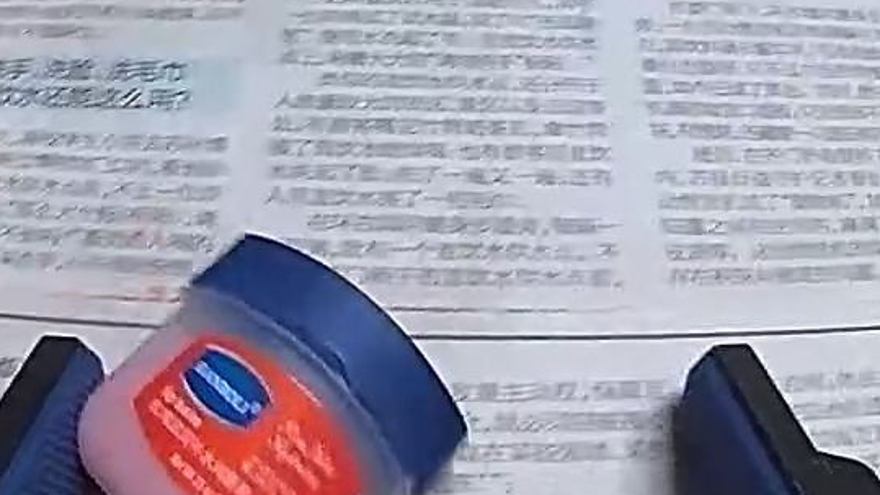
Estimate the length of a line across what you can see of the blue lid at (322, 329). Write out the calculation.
Real span ~ 3.3 cm
Endpoints: (232, 245), (453, 451)
Span in pixels = sqrt((453 - 232)**2 + (451 - 245)**2) = 302 px
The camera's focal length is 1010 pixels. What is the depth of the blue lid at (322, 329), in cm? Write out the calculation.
Depth = focal length * real span / span in pixels = 1010 * 3.3 / 302 = 11.0 cm
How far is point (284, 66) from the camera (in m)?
0.152
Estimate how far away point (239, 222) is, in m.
0.137
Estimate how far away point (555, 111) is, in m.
0.148
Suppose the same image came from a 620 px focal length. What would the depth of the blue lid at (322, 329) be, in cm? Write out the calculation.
Depth = focal length * real span / span in pixels = 620 * 3.3 / 302 = 6.8 cm
